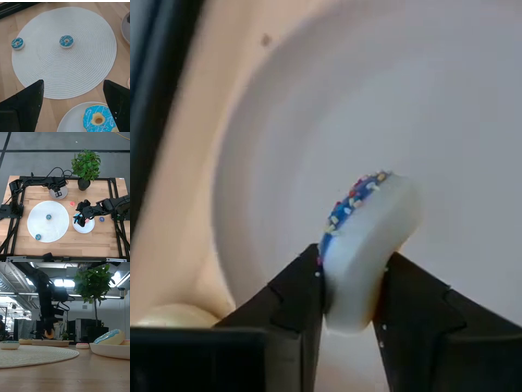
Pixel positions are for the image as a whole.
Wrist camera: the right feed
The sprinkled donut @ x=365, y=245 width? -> 1.7 centimetres
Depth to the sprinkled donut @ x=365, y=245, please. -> 8.6 centimetres
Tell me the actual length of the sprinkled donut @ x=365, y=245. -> 4.2 centimetres
